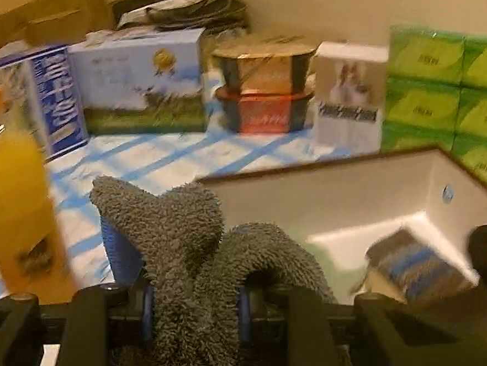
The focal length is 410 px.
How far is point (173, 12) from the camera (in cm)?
142.4
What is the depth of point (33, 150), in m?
0.370
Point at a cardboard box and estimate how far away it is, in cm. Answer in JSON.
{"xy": [140, 81], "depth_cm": 84.0}
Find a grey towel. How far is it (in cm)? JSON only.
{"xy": [180, 231], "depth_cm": 14.0}
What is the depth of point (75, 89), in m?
0.830
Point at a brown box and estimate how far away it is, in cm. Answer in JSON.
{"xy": [60, 6], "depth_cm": 129.0}
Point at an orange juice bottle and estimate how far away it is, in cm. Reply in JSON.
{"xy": [2, 168], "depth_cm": 34.3}
